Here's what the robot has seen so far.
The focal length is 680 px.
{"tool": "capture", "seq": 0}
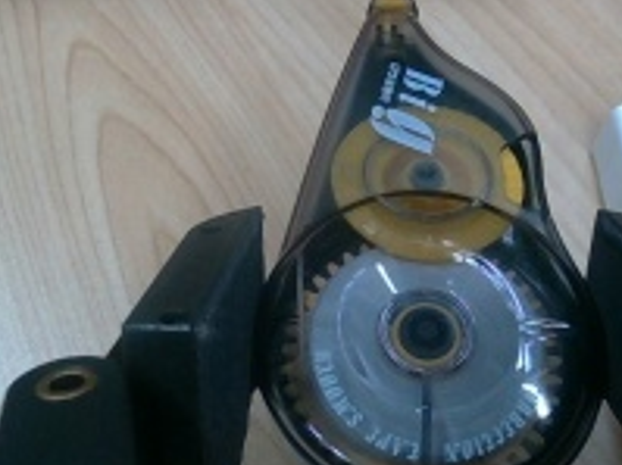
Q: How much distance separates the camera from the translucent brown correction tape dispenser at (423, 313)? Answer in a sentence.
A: That's 3.3 inches.
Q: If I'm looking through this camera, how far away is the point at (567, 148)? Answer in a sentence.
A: It's about 7.0 inches away.
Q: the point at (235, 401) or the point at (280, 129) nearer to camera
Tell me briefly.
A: Closer: the point at (235, 401)
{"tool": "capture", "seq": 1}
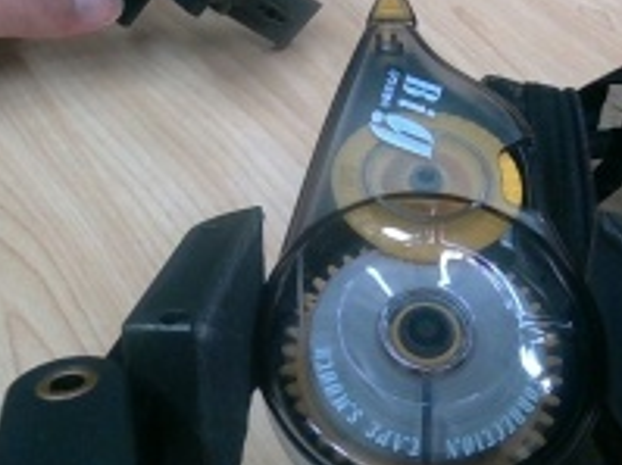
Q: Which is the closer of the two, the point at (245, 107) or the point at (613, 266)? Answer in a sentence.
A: The point at (613, 266) is closer to the camera.
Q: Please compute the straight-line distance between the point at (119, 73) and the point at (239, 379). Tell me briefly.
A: About 8.8 inches.
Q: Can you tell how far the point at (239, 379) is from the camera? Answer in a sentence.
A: It's about 3.3 inches away.
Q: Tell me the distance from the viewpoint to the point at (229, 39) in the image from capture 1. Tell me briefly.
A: Somewhere near 11.6 inches.
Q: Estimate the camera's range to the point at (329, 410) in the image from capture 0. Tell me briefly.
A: Approximately 3.3 inches.
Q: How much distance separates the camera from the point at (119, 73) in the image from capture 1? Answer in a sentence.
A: The point at (119, 73) in the image from capture 1 sits about 11.0 inches away.
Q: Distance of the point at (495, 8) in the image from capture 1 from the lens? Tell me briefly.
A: Close to 12.4 inches.
